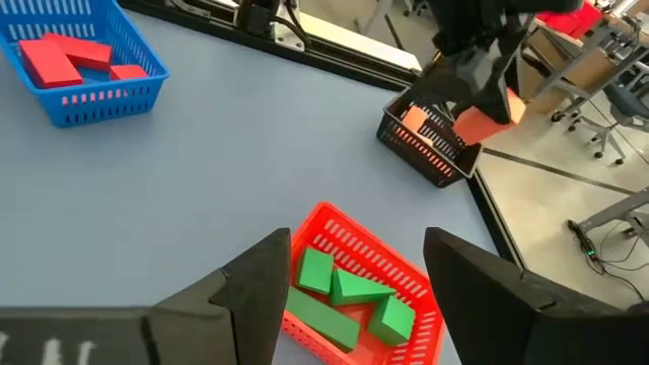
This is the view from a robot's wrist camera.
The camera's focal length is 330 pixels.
**How much approach distance remains between the fingertips and the red basket near <355, 243>? Tell me briefly.**
7.0 inches along the approach axis.

**Which vertical adjustment, up or down in the camera picture, aims the jaws straight at the red basket near <355, 243>? Tell me briefly.**
Down.

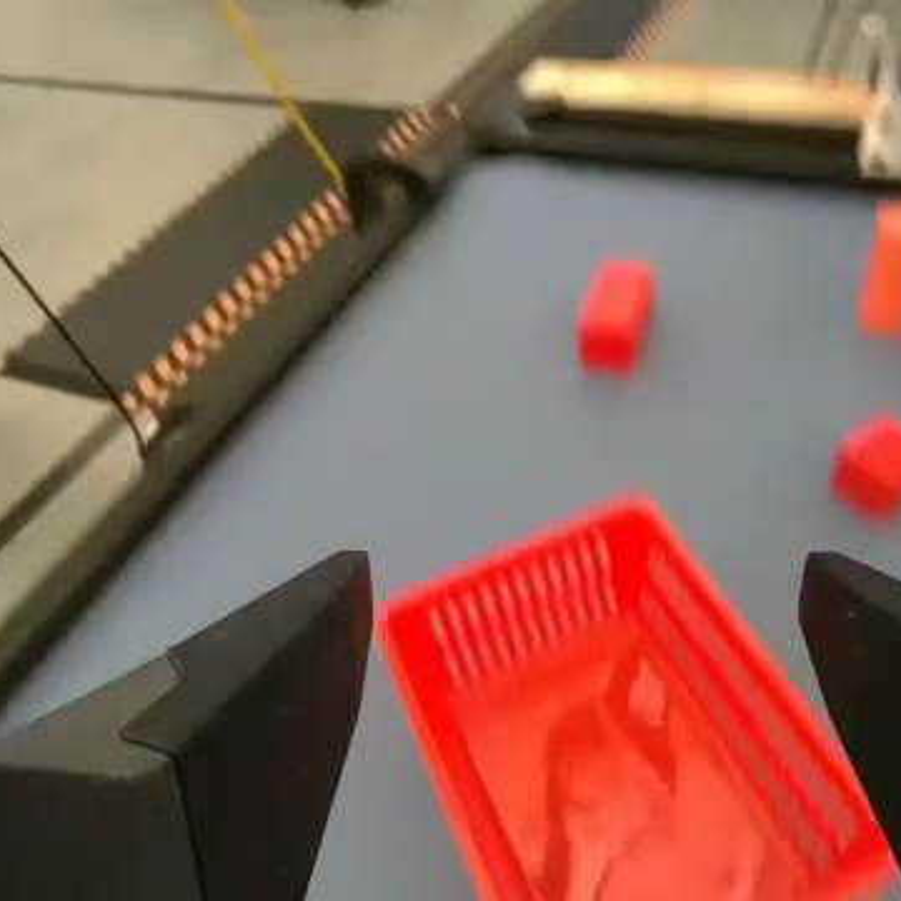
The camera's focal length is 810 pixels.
**How much approach distance remains between the fingertips and the red tray near <634, 714>? Tell me briefly.**
6.3 inches along the approach axis.

**Which vertical adjustment, up or down in the camera picture, aims the jaws straight at the red tray near <634, 714>? Tell me briefly.**
Down.

